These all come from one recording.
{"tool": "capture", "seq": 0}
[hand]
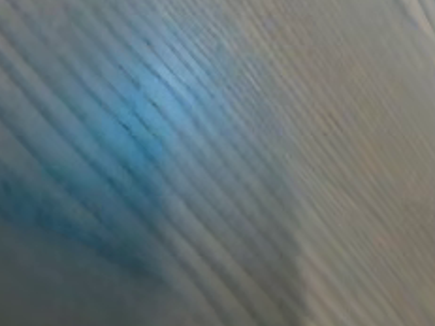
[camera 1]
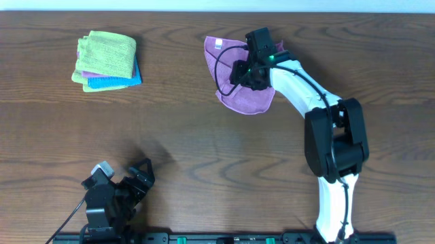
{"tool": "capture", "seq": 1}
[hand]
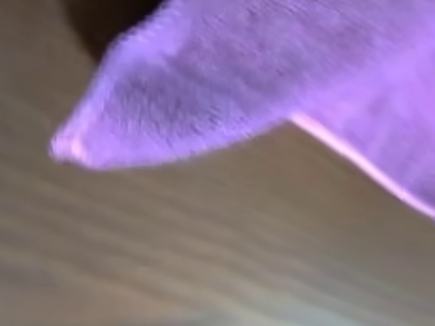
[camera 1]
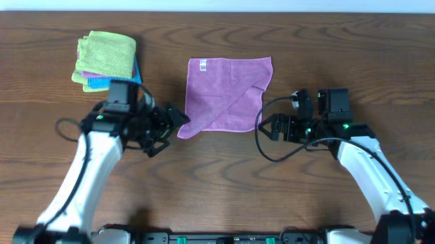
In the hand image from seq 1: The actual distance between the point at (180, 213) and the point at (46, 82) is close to 7 cm.
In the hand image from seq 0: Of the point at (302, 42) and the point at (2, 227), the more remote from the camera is the point at (302, 42).
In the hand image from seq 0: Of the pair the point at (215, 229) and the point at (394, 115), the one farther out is the point at (394, 115).
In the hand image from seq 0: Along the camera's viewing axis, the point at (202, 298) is 19 cm out.
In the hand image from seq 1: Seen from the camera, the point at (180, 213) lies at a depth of 23 cm.
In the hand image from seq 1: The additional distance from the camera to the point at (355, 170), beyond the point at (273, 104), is 8 cm.
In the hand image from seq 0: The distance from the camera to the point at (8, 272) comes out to 15 cm.
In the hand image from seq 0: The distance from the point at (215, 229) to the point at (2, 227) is 7 cm.
